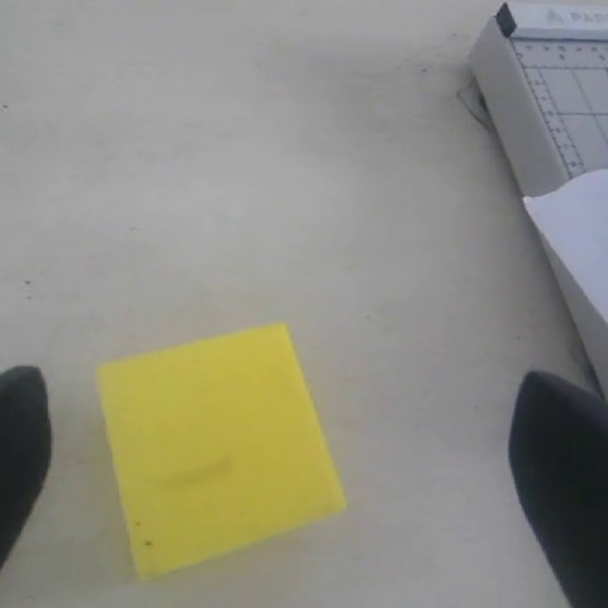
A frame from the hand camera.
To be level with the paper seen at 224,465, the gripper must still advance 44mm.
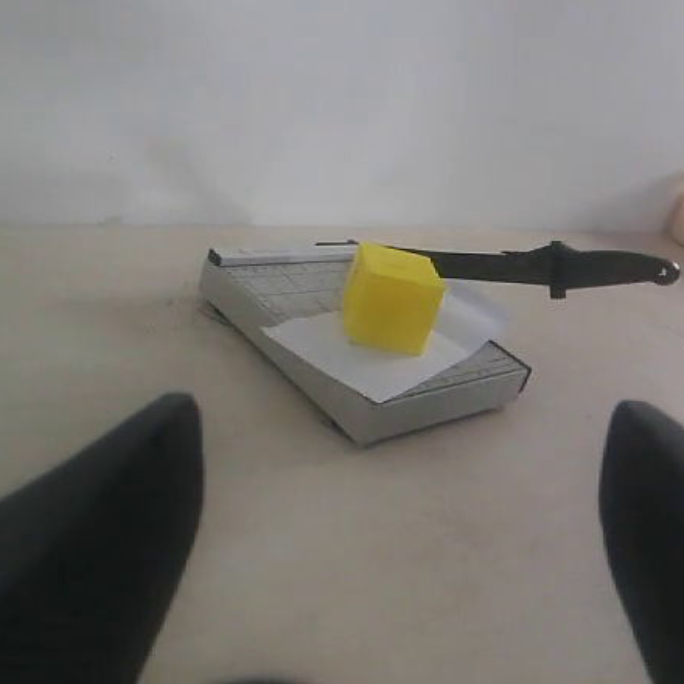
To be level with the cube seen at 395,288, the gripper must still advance 411mm.
